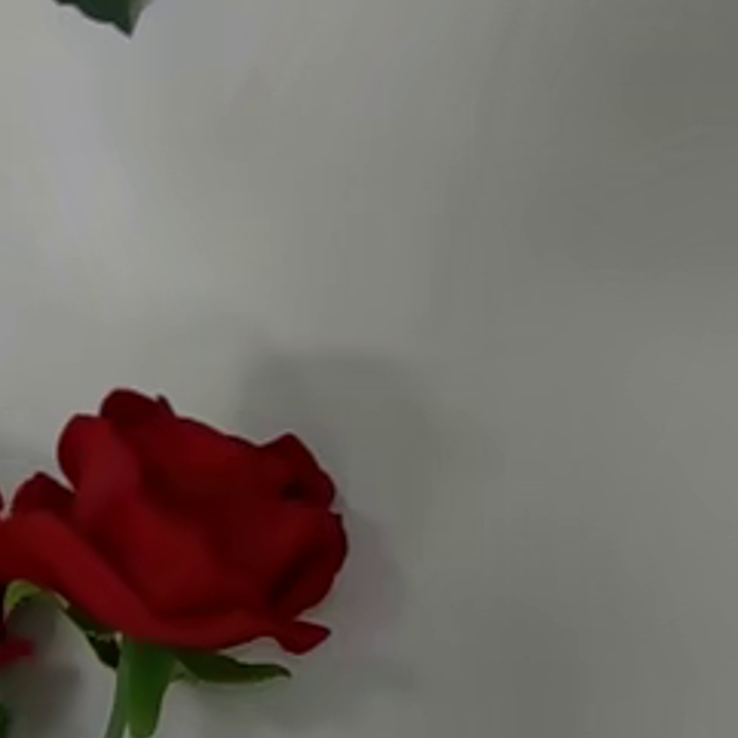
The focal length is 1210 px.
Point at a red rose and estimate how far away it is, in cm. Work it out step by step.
Location: (151, 519)
Edges: (25, 485), (337, 572)
Span in the image = sqrt((337 - 25)^2 + (572 - 485)^2) = 324 px
Real span ≈ 8.6 cm
Depth = focal length * real span / span in the image = 1210 * 8.6 / 324 = 32.1 cm
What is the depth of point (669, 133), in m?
0.307
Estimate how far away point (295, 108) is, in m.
0.370
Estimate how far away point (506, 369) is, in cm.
32.3
